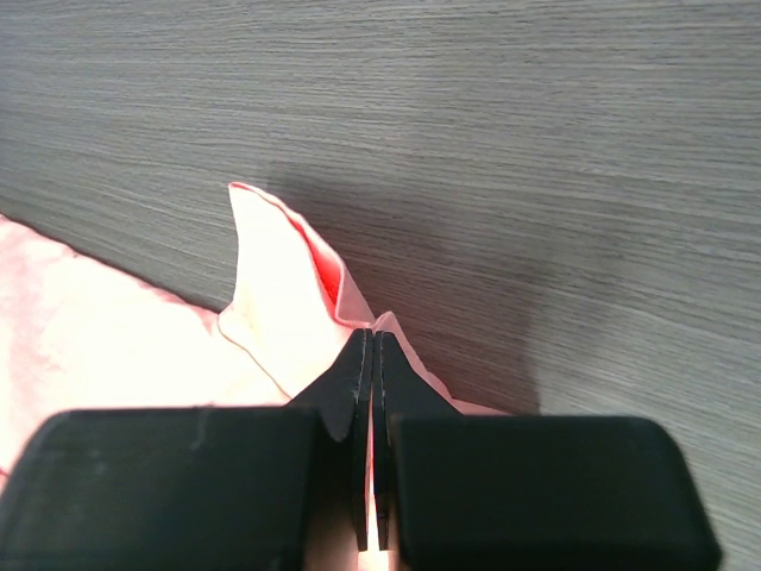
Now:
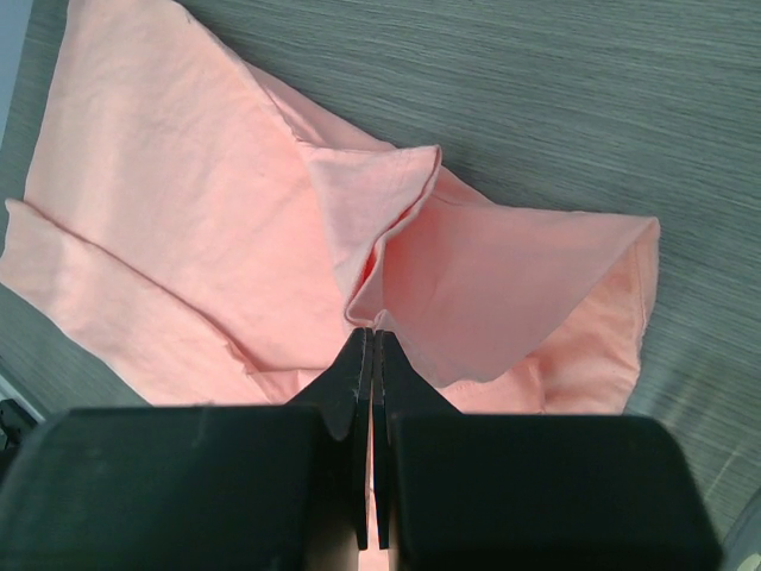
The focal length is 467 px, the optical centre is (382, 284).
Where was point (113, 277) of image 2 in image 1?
hidden
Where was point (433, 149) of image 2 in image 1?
hidden
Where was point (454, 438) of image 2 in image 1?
on the gripper
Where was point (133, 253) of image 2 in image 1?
hidden
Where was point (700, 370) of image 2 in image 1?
out of view
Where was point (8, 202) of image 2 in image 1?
out of view
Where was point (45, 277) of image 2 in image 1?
out of view
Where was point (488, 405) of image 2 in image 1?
out of view
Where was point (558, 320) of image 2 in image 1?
out of view
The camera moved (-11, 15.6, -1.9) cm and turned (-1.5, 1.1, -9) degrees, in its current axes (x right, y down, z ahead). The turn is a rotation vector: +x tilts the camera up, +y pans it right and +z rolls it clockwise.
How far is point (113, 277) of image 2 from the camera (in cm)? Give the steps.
Match in image 1: hidden, so can't triangulate
Depth ≈ 45.8 cm
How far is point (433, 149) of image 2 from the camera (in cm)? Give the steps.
Match in image 1: hidden, so can't triangulate
Depth ≈ 27.5 cm
